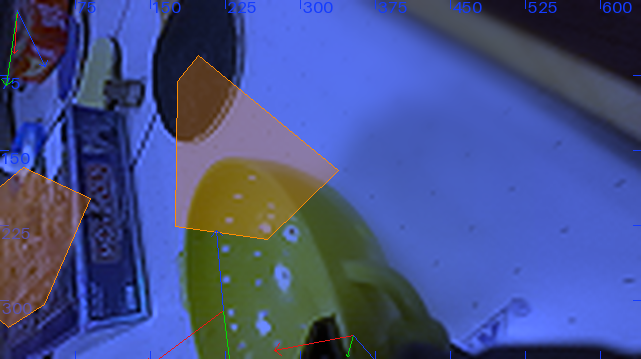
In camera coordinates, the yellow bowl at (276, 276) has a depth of 20.1 cm.
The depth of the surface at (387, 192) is 19.8 cm.
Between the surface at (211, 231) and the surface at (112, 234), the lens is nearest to the surface at (211, 231).
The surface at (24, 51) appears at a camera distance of 70.4 cm.
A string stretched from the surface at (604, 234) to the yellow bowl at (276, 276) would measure 15.6 cm.
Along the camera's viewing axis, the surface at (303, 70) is 25.2 cm out.
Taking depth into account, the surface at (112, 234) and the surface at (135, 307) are 8.4 cm apart.
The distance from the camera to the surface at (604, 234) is 13.3 cm.
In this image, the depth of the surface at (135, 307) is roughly 36.7 cm.
